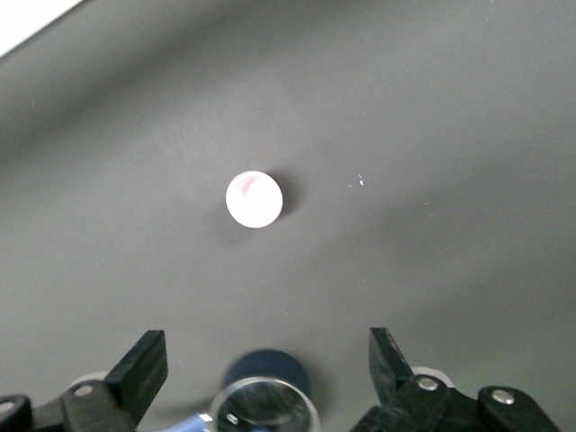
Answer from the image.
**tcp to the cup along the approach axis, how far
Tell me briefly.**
Approximately 37.9 cm.

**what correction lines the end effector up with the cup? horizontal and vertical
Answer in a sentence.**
It needs 4.7 cm left and 5.9 cm up.

